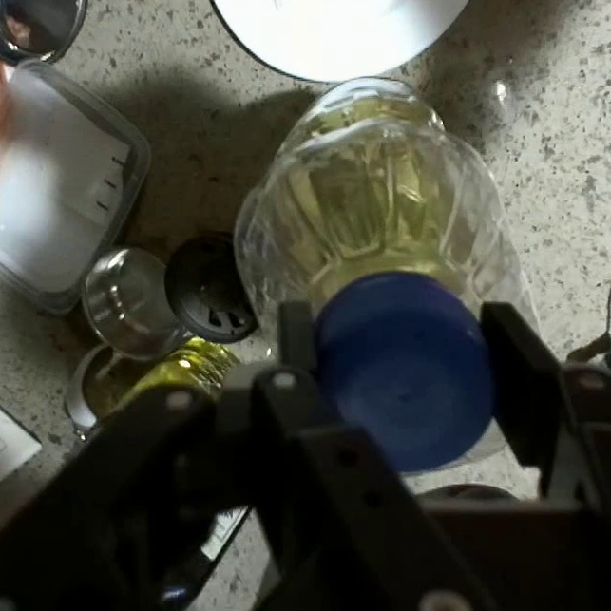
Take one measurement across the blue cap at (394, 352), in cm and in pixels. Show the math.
Physical span ≈ 4.5 cm
Edges: (336, 294), (481, 438)
Span in the image = sqrt((481 - 336)^2 + (438 - 294)^2) = 204 px
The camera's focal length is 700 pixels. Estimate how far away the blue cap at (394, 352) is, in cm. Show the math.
Distance from the camera = focal length * physical span / span in the image = 700 * 4.5 / 204 = 15.4 cm
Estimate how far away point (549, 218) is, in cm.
52.7
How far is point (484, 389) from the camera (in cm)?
15.2
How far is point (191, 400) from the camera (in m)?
0.118
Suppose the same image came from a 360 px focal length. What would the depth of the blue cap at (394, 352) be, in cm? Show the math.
Distance from the camera = focal length * physical span / span in the image = 360 * 4.5 / 204 = 7.9 cm
